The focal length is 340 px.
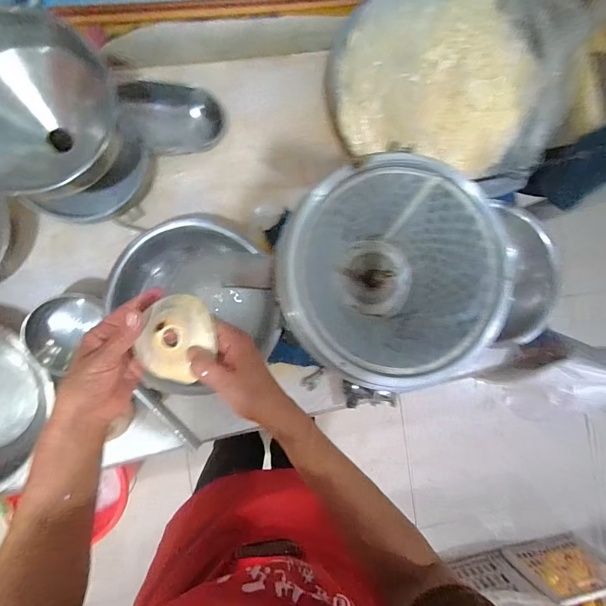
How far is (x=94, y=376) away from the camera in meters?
0.326

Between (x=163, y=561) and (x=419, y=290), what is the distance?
56.5 centimetres

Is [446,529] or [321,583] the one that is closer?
[321,583]

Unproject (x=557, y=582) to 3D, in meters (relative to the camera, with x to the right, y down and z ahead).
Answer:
(0.921, 1.009, 1.243)

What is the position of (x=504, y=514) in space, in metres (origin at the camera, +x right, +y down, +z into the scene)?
(0.777, 0.814, 1.326)

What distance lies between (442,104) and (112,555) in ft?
5.258

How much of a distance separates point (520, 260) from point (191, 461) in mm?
1154

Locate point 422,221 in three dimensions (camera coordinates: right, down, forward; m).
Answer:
(0.138, -0.094, 0.397)

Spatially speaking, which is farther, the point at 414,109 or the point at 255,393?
the point at 414,109

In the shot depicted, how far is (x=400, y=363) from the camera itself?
358mm

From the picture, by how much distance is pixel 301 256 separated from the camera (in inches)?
13.10

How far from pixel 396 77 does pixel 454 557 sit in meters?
1.731

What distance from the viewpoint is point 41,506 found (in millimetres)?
301

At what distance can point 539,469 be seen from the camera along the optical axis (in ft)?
4.786

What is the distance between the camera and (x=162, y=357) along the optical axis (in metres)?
0.360

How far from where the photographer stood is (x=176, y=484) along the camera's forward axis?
1306 millimetres

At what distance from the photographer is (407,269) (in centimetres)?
43.0

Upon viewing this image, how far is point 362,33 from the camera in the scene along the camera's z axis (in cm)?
61.9

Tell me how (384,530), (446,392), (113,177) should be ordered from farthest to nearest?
(446,392) → (113,177) → (384,530)

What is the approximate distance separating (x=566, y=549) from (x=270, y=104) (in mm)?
1821

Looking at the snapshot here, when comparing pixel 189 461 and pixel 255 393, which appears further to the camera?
pixel 189 461

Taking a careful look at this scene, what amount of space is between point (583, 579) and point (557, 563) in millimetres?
80

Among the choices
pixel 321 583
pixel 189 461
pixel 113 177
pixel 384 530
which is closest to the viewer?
pixel 384 530
